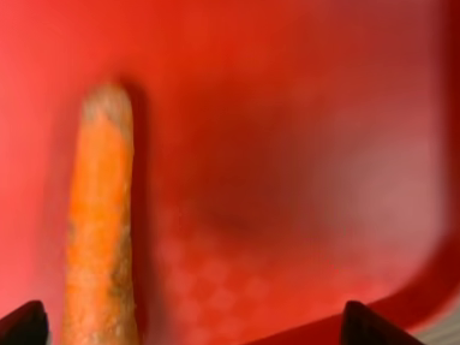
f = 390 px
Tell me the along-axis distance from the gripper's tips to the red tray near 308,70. The forward offset of the red tray near 308,70 from the gripper's fingertips along the tool axis is 9.2 cm.
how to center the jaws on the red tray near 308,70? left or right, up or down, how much Centering the claw on the red tray near 308,70 means moving it 4.6 cm right and 4.4 cm up.
